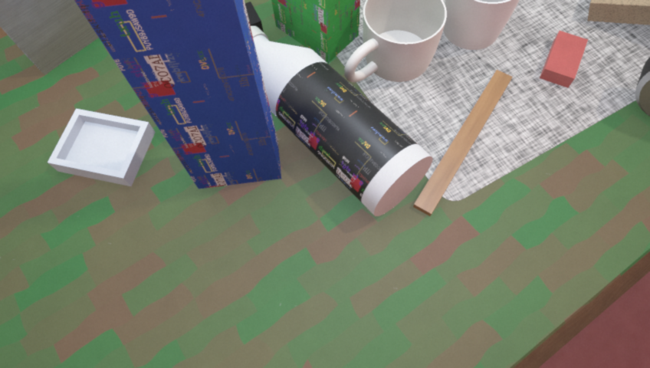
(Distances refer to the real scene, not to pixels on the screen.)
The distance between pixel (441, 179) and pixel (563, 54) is 7.3 inches.
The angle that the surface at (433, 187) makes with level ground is 0°.
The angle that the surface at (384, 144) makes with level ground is 2°.
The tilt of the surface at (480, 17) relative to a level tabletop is 86°.
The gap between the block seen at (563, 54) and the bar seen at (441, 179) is 1.1 inches.
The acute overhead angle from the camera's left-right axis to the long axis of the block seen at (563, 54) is 64°.
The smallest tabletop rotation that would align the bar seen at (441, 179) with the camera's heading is 37°.
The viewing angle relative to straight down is 25°.
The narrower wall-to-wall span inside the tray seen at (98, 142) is 1.9 inches.
